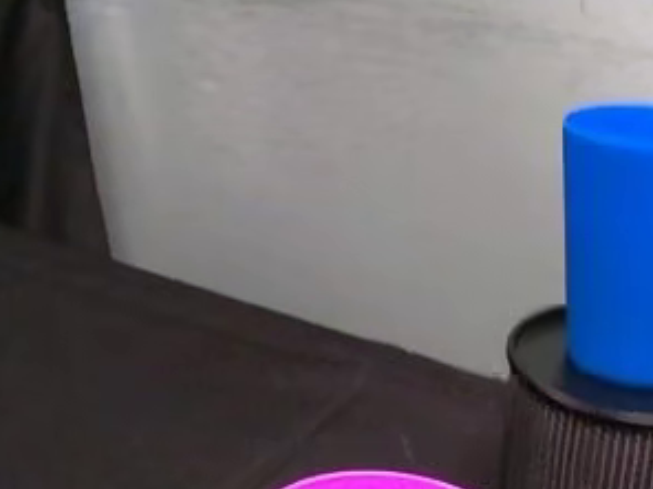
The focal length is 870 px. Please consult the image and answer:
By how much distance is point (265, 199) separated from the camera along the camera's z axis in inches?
36.45

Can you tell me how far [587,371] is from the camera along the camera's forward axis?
284mm

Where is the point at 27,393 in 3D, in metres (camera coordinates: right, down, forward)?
(-0.159, 0.079, 0.457)

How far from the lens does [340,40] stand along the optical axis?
81.6 centimetres

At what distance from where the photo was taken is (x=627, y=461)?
261mm

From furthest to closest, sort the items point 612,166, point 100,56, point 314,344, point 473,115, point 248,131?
point 100,56 > point 248,131 > point 473,115 > point 314,344 > point 612,166

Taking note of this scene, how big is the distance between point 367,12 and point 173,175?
320 millimetres

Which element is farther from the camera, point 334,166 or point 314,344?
point 334,166

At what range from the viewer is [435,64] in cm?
76.9

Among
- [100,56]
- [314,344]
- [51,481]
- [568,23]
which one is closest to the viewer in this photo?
[51,481]

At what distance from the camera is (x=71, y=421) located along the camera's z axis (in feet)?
1.417

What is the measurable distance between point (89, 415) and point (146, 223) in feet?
2.045

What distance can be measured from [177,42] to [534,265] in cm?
44.5

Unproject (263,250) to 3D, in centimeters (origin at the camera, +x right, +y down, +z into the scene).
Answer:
(-6.9, 0.6, 95.1)

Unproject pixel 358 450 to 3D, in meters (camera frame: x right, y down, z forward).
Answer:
(0.015, 0.098, 0.411)

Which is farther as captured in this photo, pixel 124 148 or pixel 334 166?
pixel 124 148

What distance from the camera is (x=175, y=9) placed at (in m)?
0.919

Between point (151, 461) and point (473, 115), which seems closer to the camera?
point (151, 461)

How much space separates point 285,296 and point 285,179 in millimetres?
135

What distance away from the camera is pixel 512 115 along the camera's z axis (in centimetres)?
74.3

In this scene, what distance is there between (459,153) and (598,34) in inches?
6.25

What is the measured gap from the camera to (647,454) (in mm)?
258

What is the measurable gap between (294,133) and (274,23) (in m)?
0.109
